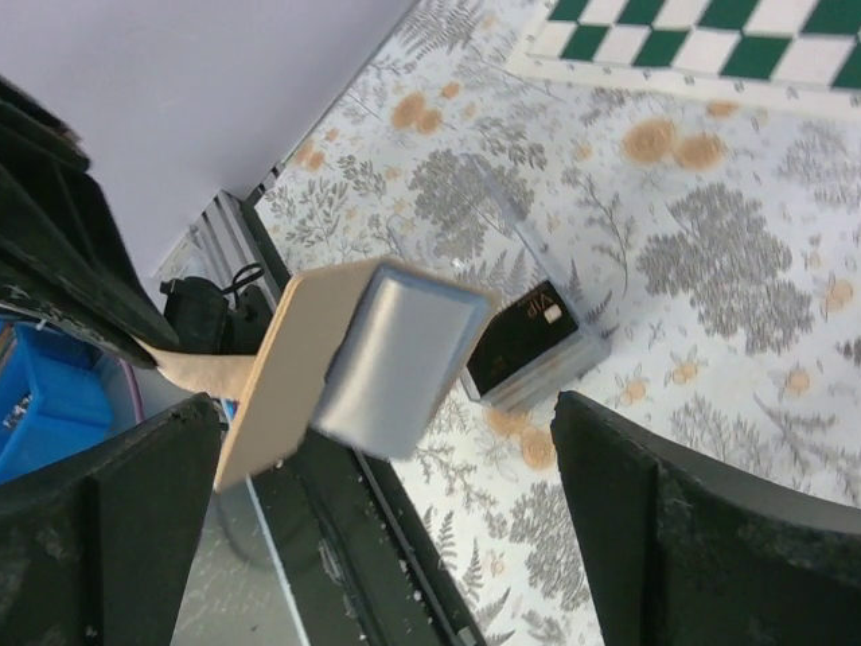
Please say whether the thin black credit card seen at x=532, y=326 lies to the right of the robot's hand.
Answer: yes
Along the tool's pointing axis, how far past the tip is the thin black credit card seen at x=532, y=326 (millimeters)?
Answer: about 186 mm
